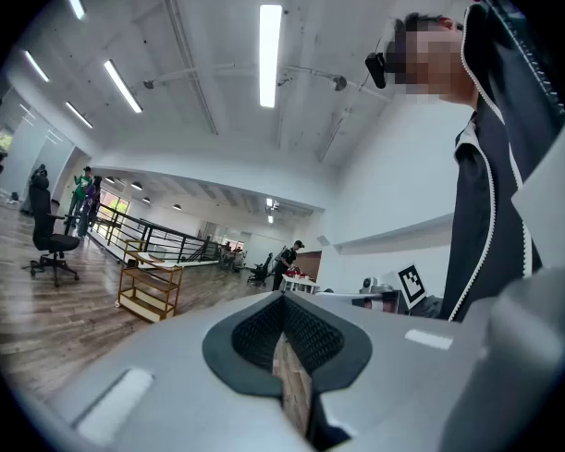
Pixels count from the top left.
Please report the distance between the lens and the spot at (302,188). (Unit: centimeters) 257.4 centimeters.
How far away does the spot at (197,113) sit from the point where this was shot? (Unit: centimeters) 235.7 centimeters.
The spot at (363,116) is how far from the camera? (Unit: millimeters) 1512 millimeters.
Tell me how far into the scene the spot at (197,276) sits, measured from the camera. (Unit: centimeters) 337.4 centimeters.
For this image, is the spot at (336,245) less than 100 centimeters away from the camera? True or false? False.
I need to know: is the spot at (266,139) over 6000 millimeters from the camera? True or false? False.
